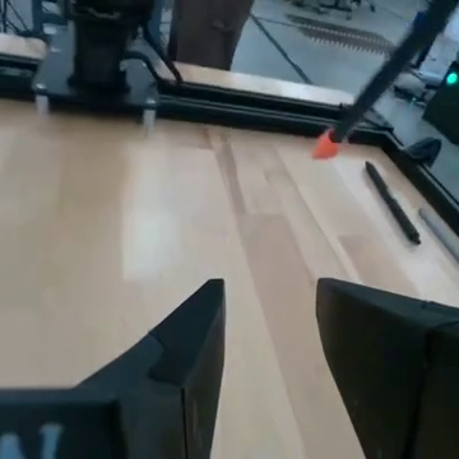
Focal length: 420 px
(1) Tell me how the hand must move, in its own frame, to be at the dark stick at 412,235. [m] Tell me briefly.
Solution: Shift 0.15m right, 0.09m down and 0.28m forward.
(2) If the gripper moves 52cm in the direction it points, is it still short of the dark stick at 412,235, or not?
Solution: no
